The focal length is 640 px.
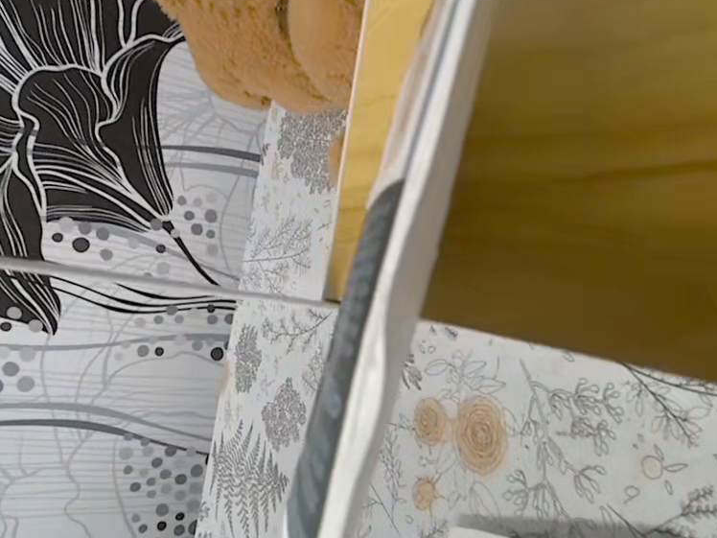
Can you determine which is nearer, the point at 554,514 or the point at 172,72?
the point at 554,514

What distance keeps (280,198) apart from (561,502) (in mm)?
371

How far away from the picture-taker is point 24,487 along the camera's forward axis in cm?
62.4

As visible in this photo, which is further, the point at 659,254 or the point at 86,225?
the point at 86,225

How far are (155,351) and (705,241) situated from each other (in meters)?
0.648

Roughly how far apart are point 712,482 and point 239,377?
0.441 metres

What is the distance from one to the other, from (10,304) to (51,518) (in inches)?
8.53

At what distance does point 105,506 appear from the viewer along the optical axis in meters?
0.675

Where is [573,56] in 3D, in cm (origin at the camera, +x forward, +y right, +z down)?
(13.6, 4.3, -4.0)

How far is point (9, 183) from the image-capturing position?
1.921 feet

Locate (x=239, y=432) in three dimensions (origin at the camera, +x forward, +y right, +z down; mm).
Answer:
(605, -117, 145)

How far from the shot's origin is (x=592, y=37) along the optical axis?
0.436 feet

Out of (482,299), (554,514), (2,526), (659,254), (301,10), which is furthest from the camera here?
(2,526)

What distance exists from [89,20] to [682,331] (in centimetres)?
64.1

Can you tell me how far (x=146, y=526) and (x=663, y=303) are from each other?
0.708 m

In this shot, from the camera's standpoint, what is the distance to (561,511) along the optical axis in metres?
0.313

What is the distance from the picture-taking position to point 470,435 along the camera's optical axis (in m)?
0.368

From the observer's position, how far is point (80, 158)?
0.620m

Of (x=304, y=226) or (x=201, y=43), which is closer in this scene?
(x=201, y=43)

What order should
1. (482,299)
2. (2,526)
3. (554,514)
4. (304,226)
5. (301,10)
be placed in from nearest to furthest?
1. (482,299)
2. (554,514)
3. (301,10)
4. (304,226)
5. (2,526)

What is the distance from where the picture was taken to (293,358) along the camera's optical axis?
539 mm

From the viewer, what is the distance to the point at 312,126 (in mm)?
566

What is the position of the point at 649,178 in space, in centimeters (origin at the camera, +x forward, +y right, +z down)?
(11.9, 5.0, -1.5)
